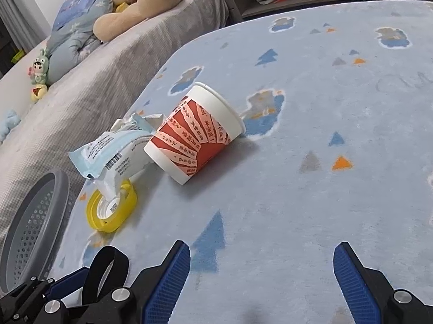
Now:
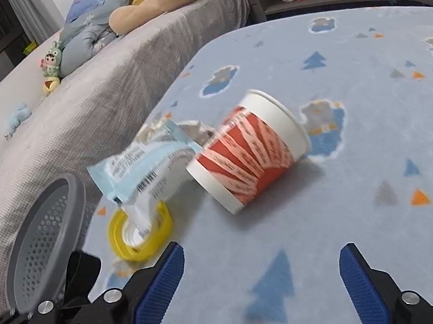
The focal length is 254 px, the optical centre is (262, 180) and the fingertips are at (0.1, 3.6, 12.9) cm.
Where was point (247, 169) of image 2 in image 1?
[187, 144]
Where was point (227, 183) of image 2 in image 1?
[172, 157]
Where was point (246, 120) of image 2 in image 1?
[187, 106]
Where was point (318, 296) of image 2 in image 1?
[245, 248]
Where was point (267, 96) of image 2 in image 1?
[205, 86]
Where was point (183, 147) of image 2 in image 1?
[145, 134]
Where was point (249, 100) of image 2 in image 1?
[191, 90]
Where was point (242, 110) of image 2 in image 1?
[185, 99]
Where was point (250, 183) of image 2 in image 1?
[190, 156]
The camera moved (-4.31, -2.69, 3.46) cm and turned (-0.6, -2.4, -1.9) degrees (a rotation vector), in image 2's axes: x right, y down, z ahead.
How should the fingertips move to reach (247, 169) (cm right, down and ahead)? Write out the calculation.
In image 1: (187, 144)
Lens distortion: small
With the camera's turn undone = (187, 144) rotated by (0.6, 2.4, 1.9) degrees = (200, 139)
Shift in x = 200 - 247 = -47 px
Pixels from centre = 200 - 262 = -62 px
Depth = (focal length * move right - pixels from centre * move ahead) / shift = (254 * (-4.31) - (-62) * 3.46) / (-47) = (-1094.74 - (-214.52)) / (-47) = -880.22 / (-47) = 18.7 cm
Right of the camera = (x - centre x) * depth / focal length = (247 - 262) * 18.7 / 254 = -1.1 cm
Down from the camera = (y - centre y) * depth / focal length = (169 - 180) * 18.7 / 254 = -0.8 cm
From the fingertips = (right, down, depth) - fingertips = (-1.1, -0.8, 18.7) - (0.1, 3.6, 12.9) = (-1.2, -4.4, 5.8) cm
Between the fingers? no
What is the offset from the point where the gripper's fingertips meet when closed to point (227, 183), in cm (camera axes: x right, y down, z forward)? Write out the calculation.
In image 1: (172, 157)
Lens distortion: too large to triangulate
Estimated depth: about 17.5 cm
Right of the camera = (x - centre x) * depth / focal length = (227 - 262) * 17.5 / 254 = -2.4 cm
Down from the camera = (y - centre y) * depth / focal length = (183 - 180) * 17.5 / 254 = 0.2 cm
From the fingertips = (right, down, depth) - fingertips = (-2.4, 0.2, 17.5) - (0.1, 3.6, 12.9) = (-2.5, -3.4, 4.6) cm
Between the fingers? no
